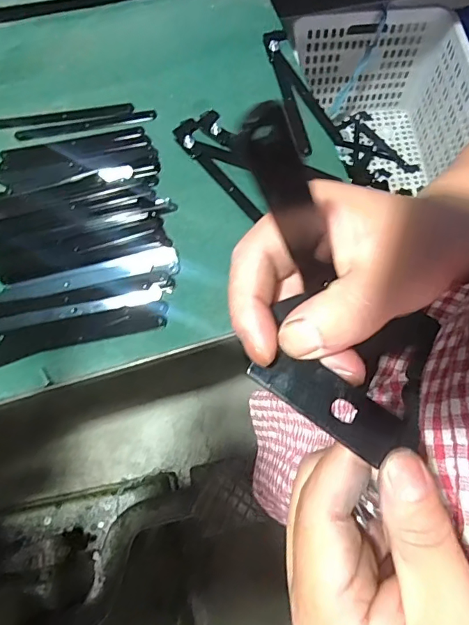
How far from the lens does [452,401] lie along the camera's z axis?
246 mm

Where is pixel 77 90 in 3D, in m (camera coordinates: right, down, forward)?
(-0.231, -0.336, 0.673)

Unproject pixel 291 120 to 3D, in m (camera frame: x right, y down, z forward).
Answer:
(0.082, -0.276, 0.614)

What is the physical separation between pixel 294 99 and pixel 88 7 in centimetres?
37.1

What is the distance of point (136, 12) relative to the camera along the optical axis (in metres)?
0.693

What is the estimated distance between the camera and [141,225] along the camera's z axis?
1.965 ft

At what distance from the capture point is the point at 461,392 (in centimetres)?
23.9

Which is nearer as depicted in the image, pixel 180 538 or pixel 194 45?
pixel 194 45

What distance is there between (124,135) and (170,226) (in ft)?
0.522

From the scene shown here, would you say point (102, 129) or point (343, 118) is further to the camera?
point (343, 118)

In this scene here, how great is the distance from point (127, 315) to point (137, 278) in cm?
4.7

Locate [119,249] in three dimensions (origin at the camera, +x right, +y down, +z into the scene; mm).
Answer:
(-141, -87, 594)

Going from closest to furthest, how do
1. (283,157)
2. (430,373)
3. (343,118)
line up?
(430,373) < (283,157) < (343,118)

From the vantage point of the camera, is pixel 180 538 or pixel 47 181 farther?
pixel 180 538

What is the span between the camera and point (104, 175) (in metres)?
0.619

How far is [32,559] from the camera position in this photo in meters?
0.973

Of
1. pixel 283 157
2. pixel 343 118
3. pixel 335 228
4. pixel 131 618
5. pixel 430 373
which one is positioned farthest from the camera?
pixel 343 118

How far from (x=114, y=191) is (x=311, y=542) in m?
0.534

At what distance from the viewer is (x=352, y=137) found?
1239 mm

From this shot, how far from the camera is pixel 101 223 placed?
1.979 ft

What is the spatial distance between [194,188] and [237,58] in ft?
0.753

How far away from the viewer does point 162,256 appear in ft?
1.944

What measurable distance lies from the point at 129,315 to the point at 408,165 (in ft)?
3.188
